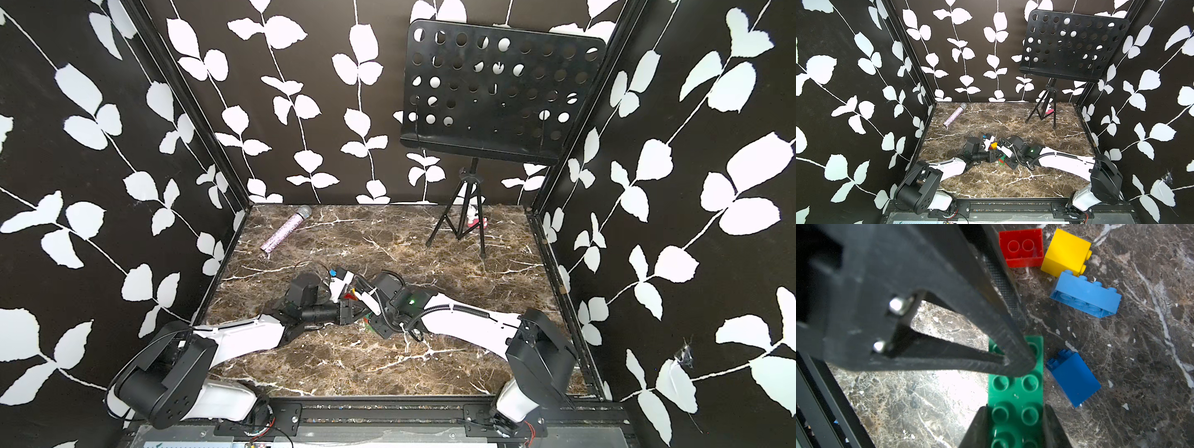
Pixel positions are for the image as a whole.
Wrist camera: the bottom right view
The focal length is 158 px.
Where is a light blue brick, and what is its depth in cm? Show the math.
Location: (1086, 296)
Opposite edges: (1056, 282), (1118, 308)
Size in pixels = √((1118 - 1056)² + (308 - 282)²) = 67 px
True size ≈ 6.5 cm
Depth = focal length · true size / size in pixels = 158 · 6.5 / 67 = 15.3 cm
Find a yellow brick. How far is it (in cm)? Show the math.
Location: (1065, 251)
Opposite edges: (1048, 248), (1083, 264)
Size in pixels = √((1083 - 1048)² + (264 - 248)²) = 38 px
True size ≈ 4.0 cm
Depth = focal length · true size / size in pixels = 158 · 4.0 / 38 = 16.6 cm
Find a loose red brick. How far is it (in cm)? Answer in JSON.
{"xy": [1022, 248], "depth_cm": 17.4}
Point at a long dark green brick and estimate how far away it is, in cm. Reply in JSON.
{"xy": [1016, 398], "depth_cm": 8.9}
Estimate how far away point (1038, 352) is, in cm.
9.5
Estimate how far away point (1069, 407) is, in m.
0.181
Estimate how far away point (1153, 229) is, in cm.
19.4
